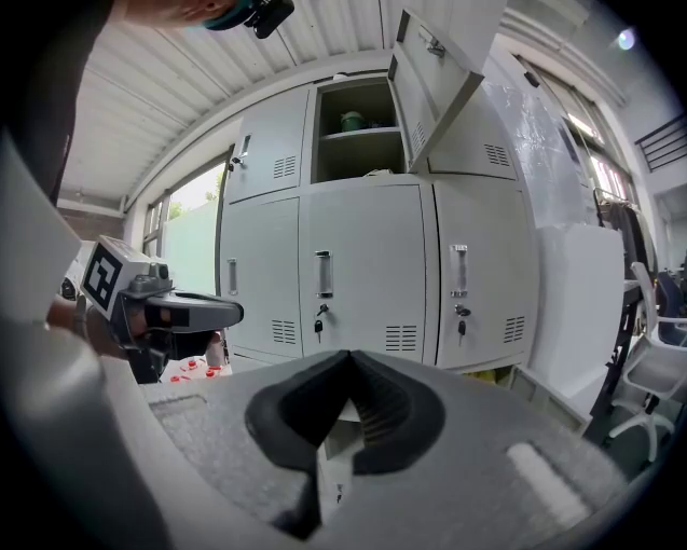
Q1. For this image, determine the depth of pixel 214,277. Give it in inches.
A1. 55.2

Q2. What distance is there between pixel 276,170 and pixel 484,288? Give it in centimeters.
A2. 60.9

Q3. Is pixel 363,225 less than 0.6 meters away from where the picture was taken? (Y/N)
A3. Y.

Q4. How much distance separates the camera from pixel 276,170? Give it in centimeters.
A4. 40.0

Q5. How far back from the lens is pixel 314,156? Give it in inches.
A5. 15.3

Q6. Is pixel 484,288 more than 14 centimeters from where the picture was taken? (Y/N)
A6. Y.

